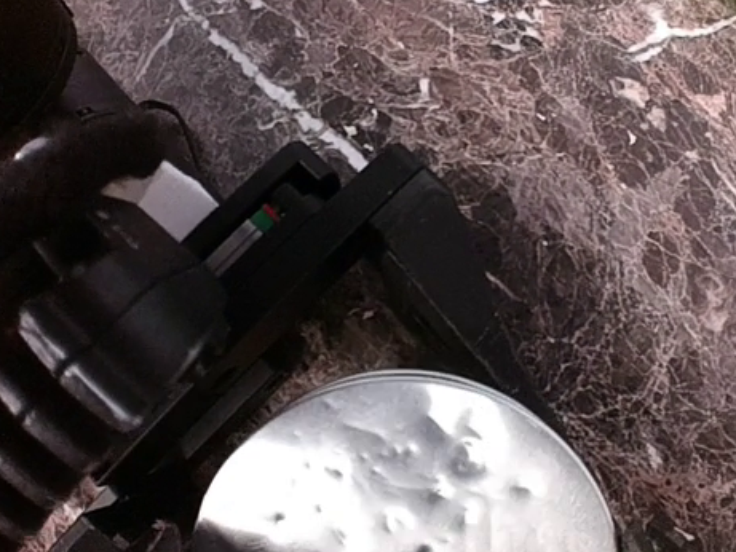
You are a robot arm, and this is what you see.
Quick one: the spot at column 511, row 252 nearer the lens than the spot at column 254, row 437? (Y/N)
N

What's the camera's distance to the spot at column 289, row 157, in cm? Just the number.
12.1

Say how far the spot at column 254, row 437 is from the spot at column 289, row 157. In cm, please. Just the number.
6.2

distance from camera to the spot at column 443, row 386, in cm? Just the number.
9.6

Could you estimate how far the spot at column 446, row 342 is from the camera, in cm? Just the number.
12.4

